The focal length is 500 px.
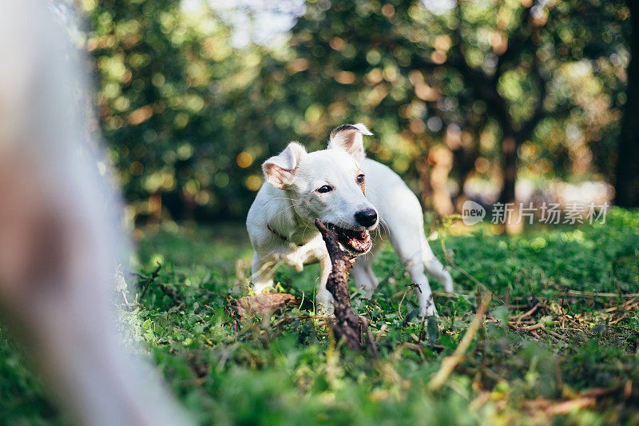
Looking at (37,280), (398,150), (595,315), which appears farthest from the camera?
(398,150)

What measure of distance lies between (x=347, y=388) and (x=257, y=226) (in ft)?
6.69

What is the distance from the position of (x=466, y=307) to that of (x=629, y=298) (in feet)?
4.48

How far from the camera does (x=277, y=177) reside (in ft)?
11.1

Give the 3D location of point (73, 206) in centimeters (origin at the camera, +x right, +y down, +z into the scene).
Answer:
(-81, -2, 164)

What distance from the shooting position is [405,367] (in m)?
2.16

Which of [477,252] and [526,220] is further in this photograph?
[526,220]

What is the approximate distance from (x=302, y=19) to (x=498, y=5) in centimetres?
504

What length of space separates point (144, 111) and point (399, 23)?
6.96 m

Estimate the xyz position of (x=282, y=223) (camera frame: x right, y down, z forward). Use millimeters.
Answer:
(-264, 74, 3523)

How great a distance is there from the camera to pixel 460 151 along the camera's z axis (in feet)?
52.5

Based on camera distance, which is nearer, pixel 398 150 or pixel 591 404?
pixel 591 404

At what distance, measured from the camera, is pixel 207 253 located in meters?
10.5

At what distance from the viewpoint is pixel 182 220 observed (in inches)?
857

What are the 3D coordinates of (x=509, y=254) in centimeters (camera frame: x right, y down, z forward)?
(212, 46, 555)

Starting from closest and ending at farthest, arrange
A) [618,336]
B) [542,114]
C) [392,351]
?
[392,351] → [618,336] → [542,114]

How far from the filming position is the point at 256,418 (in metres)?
1.65

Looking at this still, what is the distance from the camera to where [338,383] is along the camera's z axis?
197 centimetres

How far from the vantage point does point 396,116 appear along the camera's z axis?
14.3 m

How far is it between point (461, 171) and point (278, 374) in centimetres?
1480

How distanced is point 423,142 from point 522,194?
14025 mm

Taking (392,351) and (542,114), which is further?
(542,114)

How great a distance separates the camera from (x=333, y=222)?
3088 millimetres
